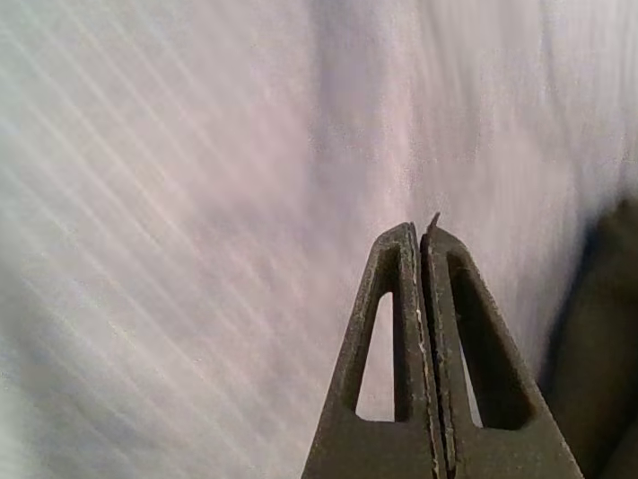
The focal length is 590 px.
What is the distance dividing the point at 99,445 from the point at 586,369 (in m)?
0.15

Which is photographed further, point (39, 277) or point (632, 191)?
point (632, 191)

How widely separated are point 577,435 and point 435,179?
98 mm

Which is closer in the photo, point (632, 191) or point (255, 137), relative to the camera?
point (255, 137)

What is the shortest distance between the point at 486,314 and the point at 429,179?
0.299 feet

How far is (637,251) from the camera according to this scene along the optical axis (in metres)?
0.19

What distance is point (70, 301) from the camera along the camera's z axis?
0.509 ft

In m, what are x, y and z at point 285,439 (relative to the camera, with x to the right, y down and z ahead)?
(-0.010, 0.058, 0.170)

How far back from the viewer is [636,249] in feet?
0.61

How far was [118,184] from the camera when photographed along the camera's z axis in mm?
156

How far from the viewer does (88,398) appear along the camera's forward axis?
0.16 meters

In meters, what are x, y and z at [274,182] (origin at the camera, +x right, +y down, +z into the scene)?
(-0.012, -0.016, 0.166)

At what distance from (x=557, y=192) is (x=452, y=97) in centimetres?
5.6

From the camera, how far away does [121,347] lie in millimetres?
158

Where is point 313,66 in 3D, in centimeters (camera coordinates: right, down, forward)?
(-0.1, -4.8, 16.6)

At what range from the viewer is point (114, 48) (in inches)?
5.98

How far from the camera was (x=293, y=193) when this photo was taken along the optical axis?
16.7 cm

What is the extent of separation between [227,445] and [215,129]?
88 millimetres

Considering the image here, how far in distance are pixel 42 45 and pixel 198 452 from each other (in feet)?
0.37

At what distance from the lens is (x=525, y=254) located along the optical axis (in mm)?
201
